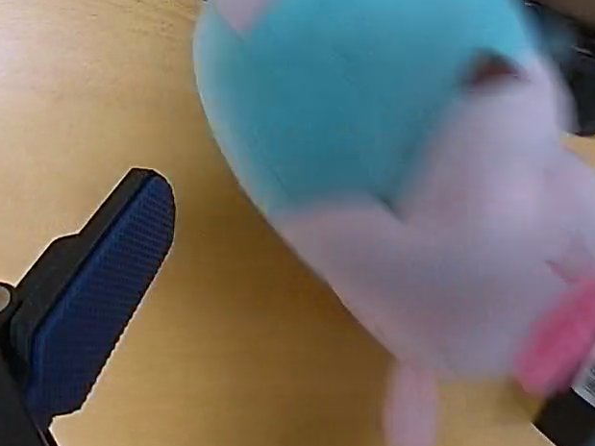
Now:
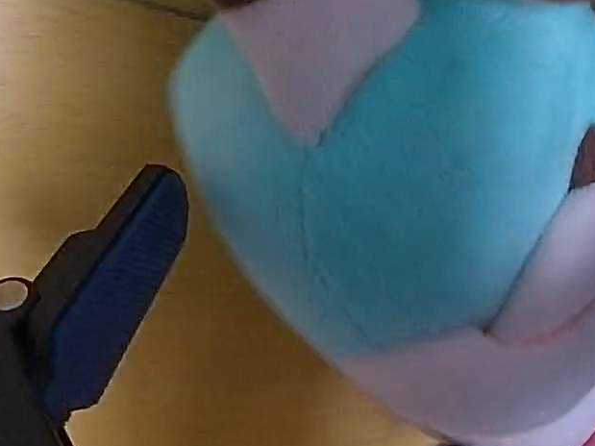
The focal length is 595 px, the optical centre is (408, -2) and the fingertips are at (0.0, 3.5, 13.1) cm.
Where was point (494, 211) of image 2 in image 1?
[378, 98]
